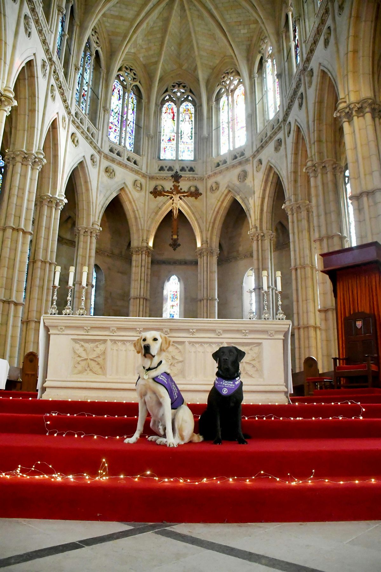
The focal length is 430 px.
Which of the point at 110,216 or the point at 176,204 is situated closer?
the point at 176,204

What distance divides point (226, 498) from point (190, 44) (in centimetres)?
2380

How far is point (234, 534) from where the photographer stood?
2219 millimetres

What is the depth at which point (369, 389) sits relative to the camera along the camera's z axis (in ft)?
24.2

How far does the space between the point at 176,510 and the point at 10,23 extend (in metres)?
12.5

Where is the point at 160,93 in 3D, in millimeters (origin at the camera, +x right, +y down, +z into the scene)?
(-1593, -10115, 22812)

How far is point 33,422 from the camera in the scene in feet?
12.8

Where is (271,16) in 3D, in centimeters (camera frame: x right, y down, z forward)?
(332, -1106, 1786)

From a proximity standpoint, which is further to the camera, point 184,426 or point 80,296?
point 80,296

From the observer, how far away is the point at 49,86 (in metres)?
14.0

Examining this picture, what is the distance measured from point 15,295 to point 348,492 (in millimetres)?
10791

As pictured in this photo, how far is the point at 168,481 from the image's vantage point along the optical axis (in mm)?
2744

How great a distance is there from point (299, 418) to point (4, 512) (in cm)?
302

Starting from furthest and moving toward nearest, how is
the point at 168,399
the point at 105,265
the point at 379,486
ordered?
the point at 105,265
the point at 168,399
the point at 379,486

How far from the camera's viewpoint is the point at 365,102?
10375 millimetres

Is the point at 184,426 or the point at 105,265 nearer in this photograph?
the point at 184,426

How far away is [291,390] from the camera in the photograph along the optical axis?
257 inches

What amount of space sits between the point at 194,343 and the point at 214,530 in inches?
173

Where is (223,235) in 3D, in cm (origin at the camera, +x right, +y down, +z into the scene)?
(172, -268, 2302)

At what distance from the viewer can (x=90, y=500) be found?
8.11 feet

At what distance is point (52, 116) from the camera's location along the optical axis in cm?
1460

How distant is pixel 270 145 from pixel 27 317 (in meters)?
11.5

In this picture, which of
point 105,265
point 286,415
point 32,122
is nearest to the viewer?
point 286,415
